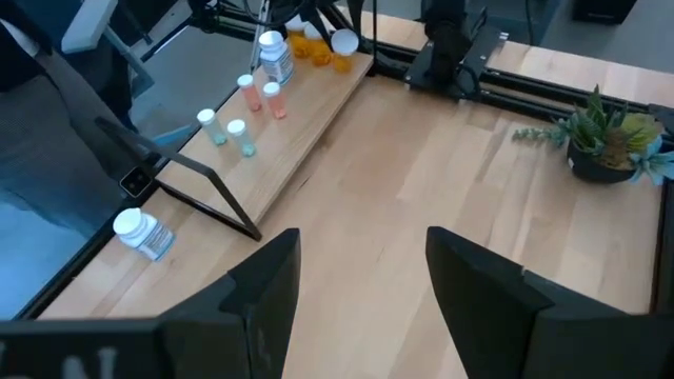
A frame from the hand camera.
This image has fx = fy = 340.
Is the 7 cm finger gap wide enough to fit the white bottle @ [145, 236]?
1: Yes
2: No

1

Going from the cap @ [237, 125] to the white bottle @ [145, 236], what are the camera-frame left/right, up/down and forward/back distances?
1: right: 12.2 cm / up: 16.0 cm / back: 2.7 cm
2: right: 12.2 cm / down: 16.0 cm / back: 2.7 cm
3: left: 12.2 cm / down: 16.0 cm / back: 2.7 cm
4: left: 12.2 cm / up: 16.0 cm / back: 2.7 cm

3

